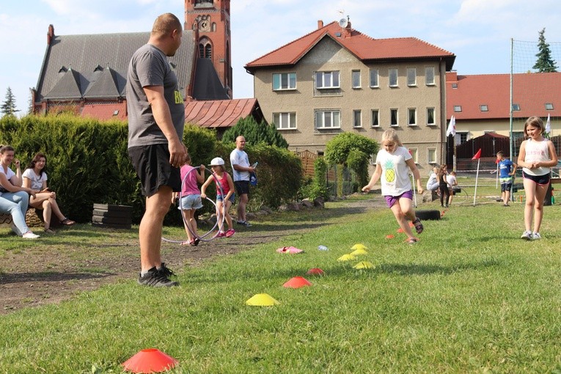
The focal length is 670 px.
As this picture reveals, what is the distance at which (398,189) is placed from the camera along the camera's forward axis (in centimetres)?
966

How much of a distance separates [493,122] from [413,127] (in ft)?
66.3

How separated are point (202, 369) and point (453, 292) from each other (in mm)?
2453

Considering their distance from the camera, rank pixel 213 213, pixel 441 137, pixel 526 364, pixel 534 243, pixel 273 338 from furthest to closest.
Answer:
1. pixel 441 137
2. pixel 213 213
3. pixel 534 243
4. pixel 273 338
5. pixel 526 364

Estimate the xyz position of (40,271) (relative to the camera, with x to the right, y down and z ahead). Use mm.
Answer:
(-2867, 1013, 8047)

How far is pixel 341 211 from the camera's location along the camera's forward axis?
2180 centimetres

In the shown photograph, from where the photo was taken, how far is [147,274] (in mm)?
6191

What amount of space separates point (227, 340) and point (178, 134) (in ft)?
9.55

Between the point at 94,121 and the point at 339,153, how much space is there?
34.2 metres

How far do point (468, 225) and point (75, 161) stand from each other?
310 inches

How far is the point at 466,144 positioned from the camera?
63.2 meters

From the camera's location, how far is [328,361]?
340cm

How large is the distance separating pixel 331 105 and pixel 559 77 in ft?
96.9

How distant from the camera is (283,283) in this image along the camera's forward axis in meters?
5.90

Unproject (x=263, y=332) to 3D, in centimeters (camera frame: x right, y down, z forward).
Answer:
(-10, 87, 403)

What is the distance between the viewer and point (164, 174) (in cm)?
602

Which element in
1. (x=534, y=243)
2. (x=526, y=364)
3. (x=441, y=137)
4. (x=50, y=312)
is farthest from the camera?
(x=441, y=137)

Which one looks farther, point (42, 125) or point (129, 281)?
point (42, 125)

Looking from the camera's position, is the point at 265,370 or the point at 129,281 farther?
the point at 129,281

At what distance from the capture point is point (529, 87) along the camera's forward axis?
7069 cm

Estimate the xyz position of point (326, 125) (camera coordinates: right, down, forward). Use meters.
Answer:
(3.97, -5.26, 57.84)

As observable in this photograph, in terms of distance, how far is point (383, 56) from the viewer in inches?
2201

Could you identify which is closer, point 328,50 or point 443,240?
point 443,240
